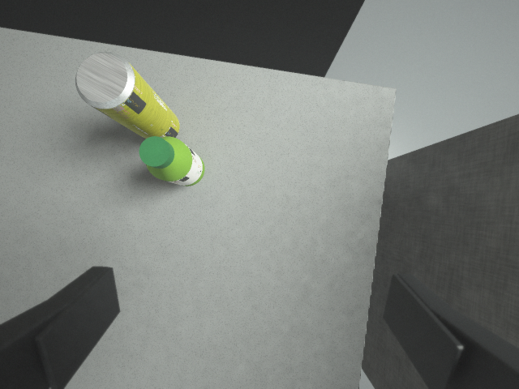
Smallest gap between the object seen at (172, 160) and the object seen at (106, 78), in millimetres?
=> 20mm.
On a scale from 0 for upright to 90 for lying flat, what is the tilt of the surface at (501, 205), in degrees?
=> 0°.
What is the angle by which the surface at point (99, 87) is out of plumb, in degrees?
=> 90°.
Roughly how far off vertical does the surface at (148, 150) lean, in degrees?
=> 90°.
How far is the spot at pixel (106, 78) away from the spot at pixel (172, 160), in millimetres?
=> 89mm.
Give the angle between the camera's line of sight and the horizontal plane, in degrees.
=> 87°.
